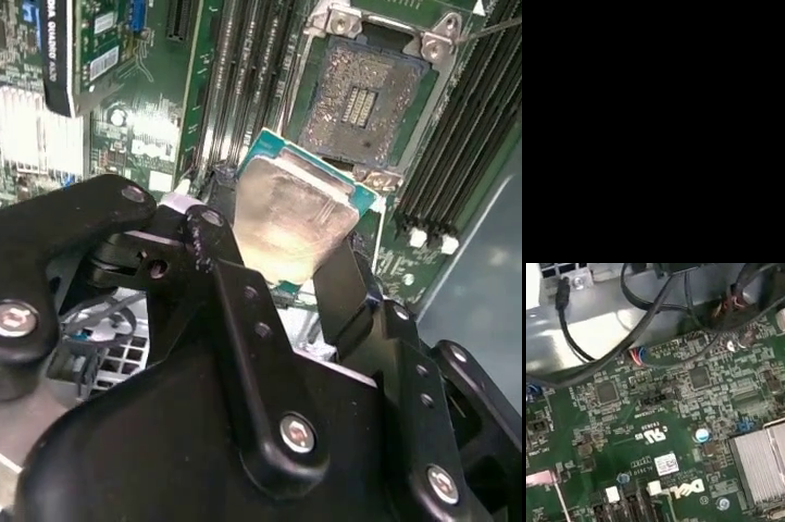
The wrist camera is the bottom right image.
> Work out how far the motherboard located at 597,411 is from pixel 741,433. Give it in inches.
I'd say 3.5 inches.
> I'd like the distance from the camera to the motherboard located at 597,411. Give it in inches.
Maybe 10.1 inches.
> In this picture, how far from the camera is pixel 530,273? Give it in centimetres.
18.2 centimetres or so.
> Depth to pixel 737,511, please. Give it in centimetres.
25.9 centimetres from the camera.
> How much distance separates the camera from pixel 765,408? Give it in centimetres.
27.3 centimetres.
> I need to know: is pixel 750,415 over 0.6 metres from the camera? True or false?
False
